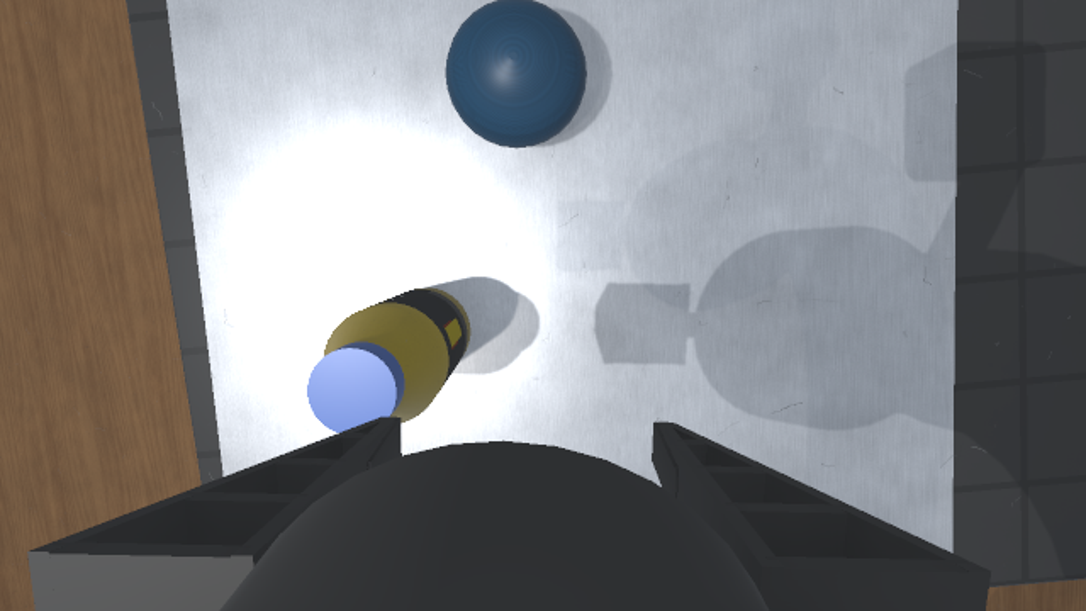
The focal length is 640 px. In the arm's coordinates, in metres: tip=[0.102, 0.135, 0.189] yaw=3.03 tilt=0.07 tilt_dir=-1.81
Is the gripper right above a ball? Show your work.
Ball: pixel (516, 73)
Where the gripper would land: (535, 332)
Offset right in the picture ≈ -0.009 m
Offset up in the picture ≈ 0.121 m
Picture right, in the arm's axes = (cos(yaw), sin(yaw)) = (cos(3.03), sin(3.03)) = (-0.994, 0.111)
Picture up, in the arm's axes = (-sin(yaw), cos(yaw)) = (-0.111, -0.994)
Move = offset right × picture right + offset up × picture up = -0.009 × (-0.994, 0.111) + 0.121 × (-0.111, -0.994) = (-0.004, -0.121) m
New position = tip + move = (0.102, 0.135) + (-0.004, -0.121) = (0.098, 0.014) m
Distance to move = √((-0.004)² + (-0.121)²) = 0.121 m
Lined up (within 0.02 m)? 0.121 ≥ 0.02, so no
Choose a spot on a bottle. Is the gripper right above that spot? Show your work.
Bottle: pixel (389, 358)
Where the gripper would land: (535, 332)
Offset right in the picture ≈ -0.049 m
Offset up in the picture ≈ 0.010 m (measured in the arm's xy plane; from this camera angle, the point appears below the landing spot)
Picture right, in the arm's axes = (cos(yaw), sin(yaw)) = (cos(3.03), sin(3.03)) = (-0.994, 0.111)
Picture up, in the arm's axes = (-sin(yaw), cos(yaw)) = (-0.111, -0.994)
Move = offset right × picture right + offset up × picture up = -0.049 × (-0.994, 0.111) + 0.010 × (-0.111, -0.994) = (0.048, -0.015) m
New position = tip + move = (0.102, 0.135) + (0.048, -0.015) = (0.150, 0.120) m
Distance to move = √(0.048² + (-0.015)²) = 0.050 m
Lined up (within 0.02 m)? 0.050 ≥ 0.02, so no
